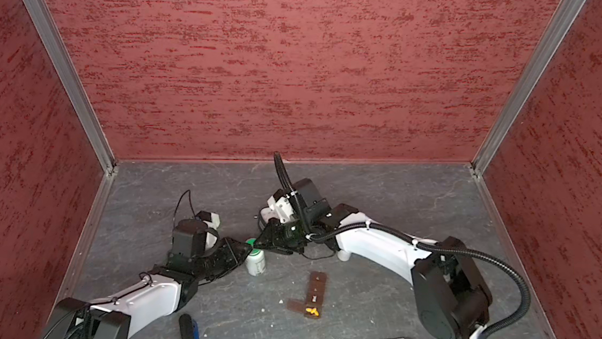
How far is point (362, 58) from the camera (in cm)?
97.7
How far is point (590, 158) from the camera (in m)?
0.837
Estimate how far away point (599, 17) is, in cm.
81.4
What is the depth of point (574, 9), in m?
0.868
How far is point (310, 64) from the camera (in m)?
0.992
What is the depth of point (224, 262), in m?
0.818
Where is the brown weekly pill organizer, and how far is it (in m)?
(311, 307), 0.926 m
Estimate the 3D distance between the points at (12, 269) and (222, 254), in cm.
45.3
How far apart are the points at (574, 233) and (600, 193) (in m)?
0.112
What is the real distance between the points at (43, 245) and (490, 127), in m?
1.264
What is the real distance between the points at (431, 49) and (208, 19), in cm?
54.8
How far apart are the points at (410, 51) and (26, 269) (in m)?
1.047
